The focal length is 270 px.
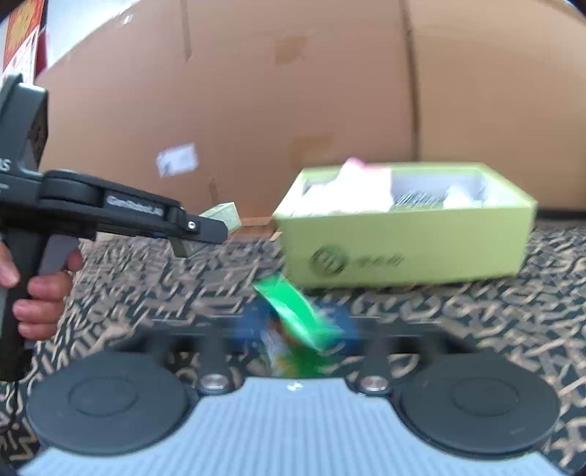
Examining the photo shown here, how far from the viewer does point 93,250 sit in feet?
1.573

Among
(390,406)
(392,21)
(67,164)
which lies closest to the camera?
(390,406)

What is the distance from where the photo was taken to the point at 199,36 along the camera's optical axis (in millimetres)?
337

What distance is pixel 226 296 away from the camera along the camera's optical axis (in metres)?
0.300

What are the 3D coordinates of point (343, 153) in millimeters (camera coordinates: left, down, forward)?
(-75, -126, 392)

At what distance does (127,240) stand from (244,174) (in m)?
0.302

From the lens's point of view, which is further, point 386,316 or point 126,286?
point 126,286

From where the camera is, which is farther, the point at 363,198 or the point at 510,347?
the point at 363,198

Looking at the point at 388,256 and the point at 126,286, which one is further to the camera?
the point at 126,286

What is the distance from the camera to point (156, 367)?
0.182 ft

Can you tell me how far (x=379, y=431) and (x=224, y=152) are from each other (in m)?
0.442

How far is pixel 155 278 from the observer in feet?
1.157

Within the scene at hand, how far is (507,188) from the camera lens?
247 mm

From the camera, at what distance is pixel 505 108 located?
11.35 inches

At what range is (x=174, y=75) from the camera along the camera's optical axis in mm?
374

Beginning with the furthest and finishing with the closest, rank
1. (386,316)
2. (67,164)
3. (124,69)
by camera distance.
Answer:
(67,164), (124,69), (386,316)

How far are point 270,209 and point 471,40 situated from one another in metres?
0.435

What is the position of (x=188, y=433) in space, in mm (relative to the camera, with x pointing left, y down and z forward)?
(19, 36, 38)

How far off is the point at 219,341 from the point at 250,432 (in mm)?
36

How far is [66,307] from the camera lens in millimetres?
292

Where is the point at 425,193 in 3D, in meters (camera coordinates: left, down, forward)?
(-0.192, -0.064, 0.361)

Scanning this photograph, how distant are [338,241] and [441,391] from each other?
0.723ft

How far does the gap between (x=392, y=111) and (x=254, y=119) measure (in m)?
0.210
